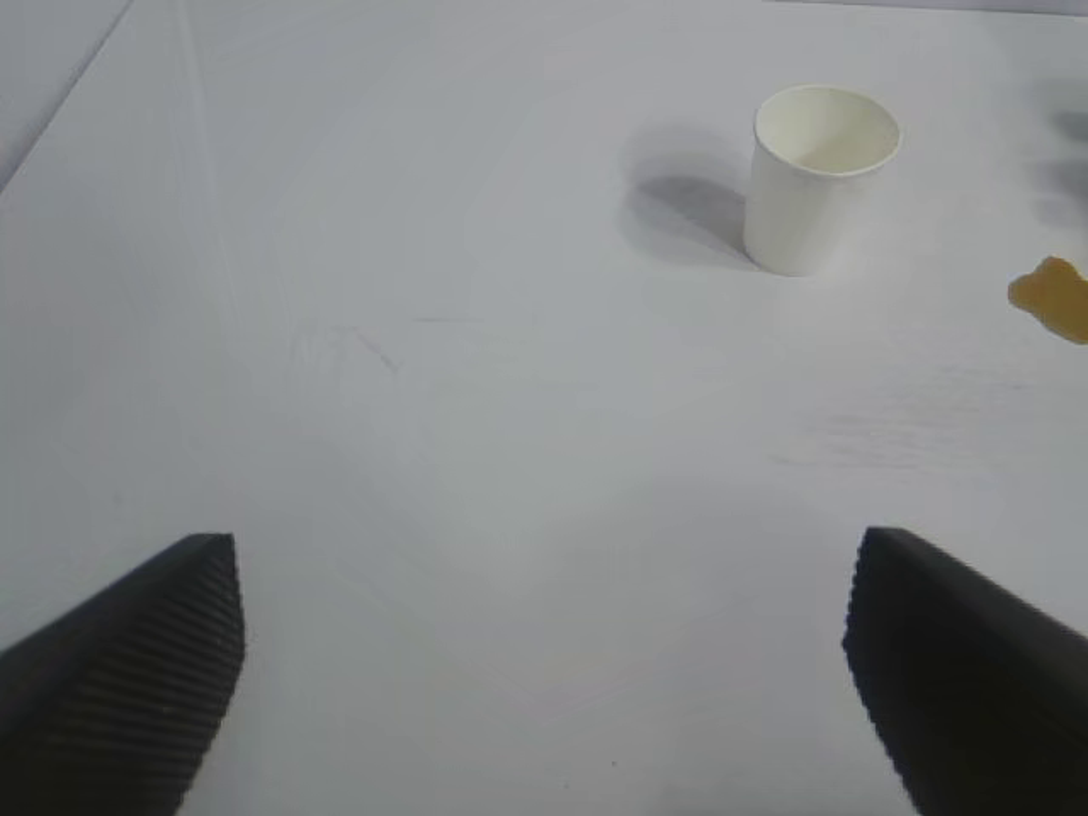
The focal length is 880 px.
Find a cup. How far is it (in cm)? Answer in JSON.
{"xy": [825, 140], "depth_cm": 50.1}
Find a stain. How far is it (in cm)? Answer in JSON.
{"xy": [1051, 293], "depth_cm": 49.8}
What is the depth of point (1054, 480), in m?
0.422
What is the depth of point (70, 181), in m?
0.541
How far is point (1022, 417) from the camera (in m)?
0.444
